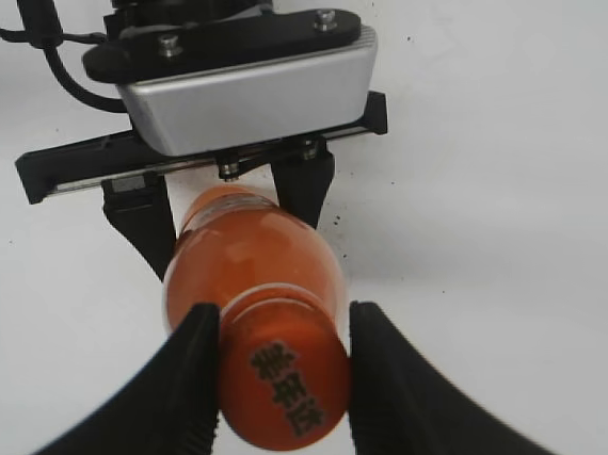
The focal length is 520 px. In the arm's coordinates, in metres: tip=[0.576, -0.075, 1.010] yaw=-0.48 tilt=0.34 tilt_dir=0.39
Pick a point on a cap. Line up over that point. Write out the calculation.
Cap: pixel (283, 389)
Going straight down, the gripper lands at: (286, 345)
Offset right in the picture ≈ -0.003 m
Offset up in the picture ≈ -0.005 m
Picture right, in the arm's axes = (cos(yaw), sin(yaw)) = (cos(-0.48), sin(-0.48)) = (0.887, -0.462)
Picture up, in the arm's axes = (-sin(yaw), cos(yaw)) = (0.462, 0.887)
Move = offset right * picture right + offset up * picture up = -0.003 * (0.887, -0.462) + (-0.005) * (0.462, 0.887) = (-0.005, -0.003) m
Target = tip + move = (0.576, -0.075) + (-0.005, -0.003) = (0.571, -0.078) m
Distance to move = sqrt((-0.005)^2 + (-0.003)^2) = 0.006 m
Lined up to begin with (within 0.02 m)? 0.006 < 0.02, so yes
